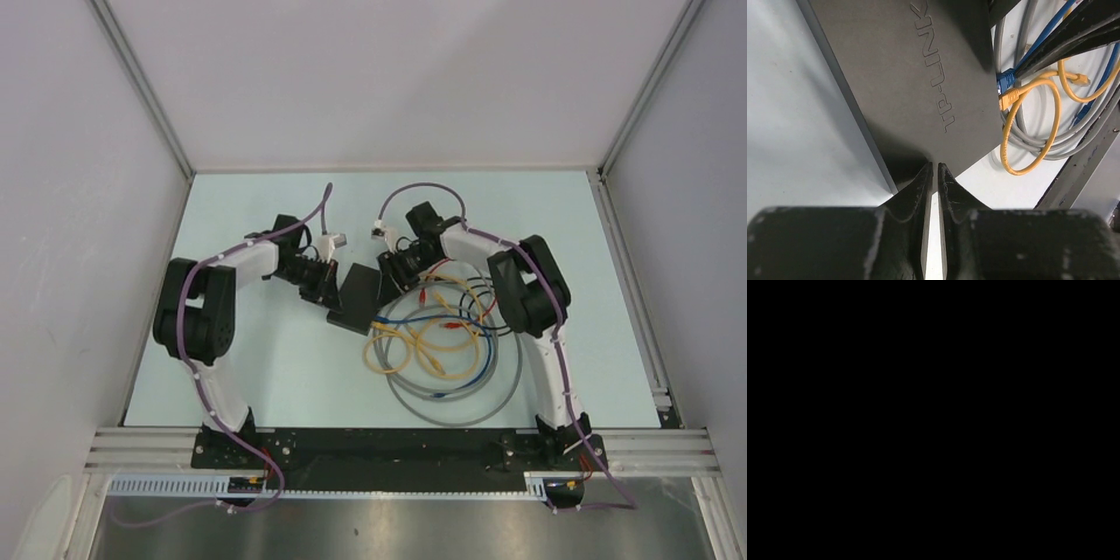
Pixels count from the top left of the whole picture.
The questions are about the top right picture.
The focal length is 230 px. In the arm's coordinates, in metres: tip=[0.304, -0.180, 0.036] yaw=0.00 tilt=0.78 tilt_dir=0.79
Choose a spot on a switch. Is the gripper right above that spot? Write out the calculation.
Switch: pixel (922, 76)
Where the gripper would land: (927, 165)
Offset right in the image: about -0.002 m
Offset up in the image: about 0.058 m
Image right, in the arm's axes = (cos(yaw), sin(yaw)) = (cos(0.00), sin(0.00)) = (1.000, 0.000)
Image up, in the arm's axes = (-sin(yaw), cos(yaw)) = (0.000, 1.000)
Move = offset right * image right + offset up * image up = -0.002 * (1.000, 0.000) + 0.058 * (0.000, 1.000) = (-0.002, 0.058) m
New position = tip + move = (0.304, -0.180) + (-0.002, 0.058) = (0.302, -0.122) m
Distance to move = sqrt((-0.002)^2 + 0.058^2) = 0.058 m
Lined up (within 0.02 m)? 0.058 >= 0.02, so no
